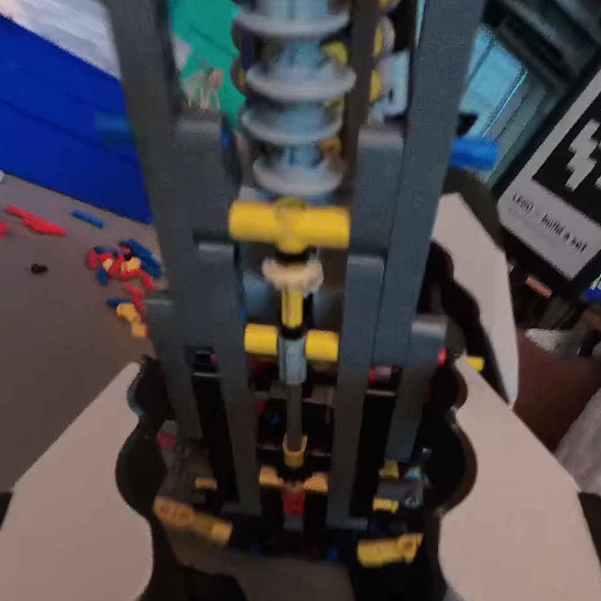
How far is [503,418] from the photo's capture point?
0.345 ft

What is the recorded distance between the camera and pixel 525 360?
0.332 m

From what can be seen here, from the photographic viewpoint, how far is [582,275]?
70.8 centimetres

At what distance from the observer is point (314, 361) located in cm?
12.4

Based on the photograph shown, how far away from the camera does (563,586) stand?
0.065 metres

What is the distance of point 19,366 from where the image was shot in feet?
0.810

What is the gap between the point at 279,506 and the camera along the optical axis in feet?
0.456

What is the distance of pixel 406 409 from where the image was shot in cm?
11.9
